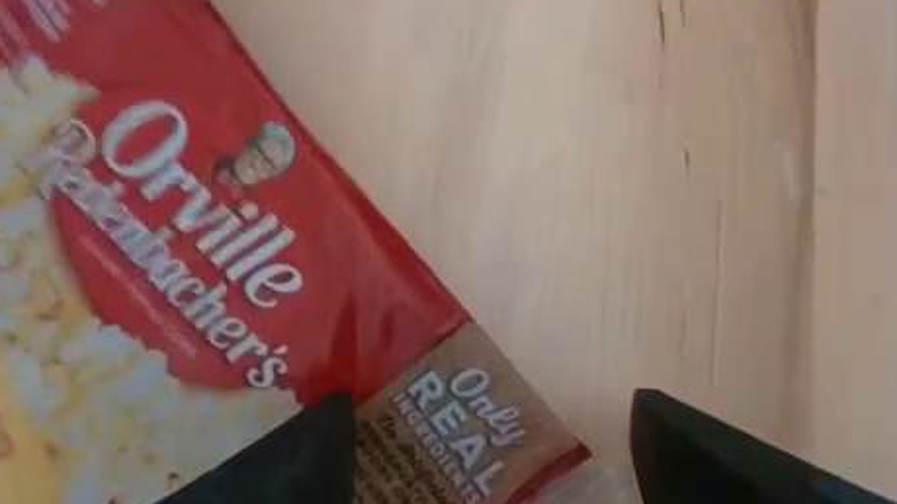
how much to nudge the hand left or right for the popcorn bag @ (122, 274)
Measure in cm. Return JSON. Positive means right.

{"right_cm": -7.1}

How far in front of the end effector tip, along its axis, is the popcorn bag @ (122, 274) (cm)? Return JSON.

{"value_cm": 1.7}

